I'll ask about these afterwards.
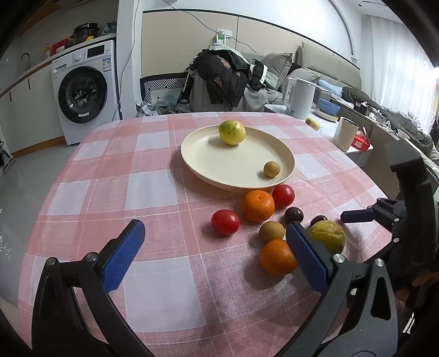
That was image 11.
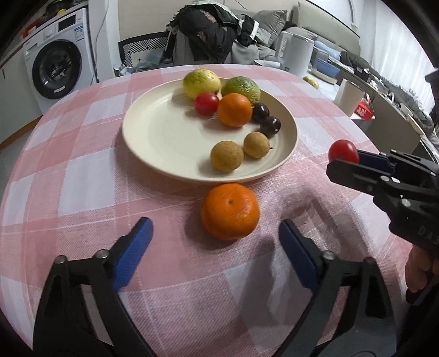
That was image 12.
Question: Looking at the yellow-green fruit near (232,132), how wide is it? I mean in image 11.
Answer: 5.4 cm

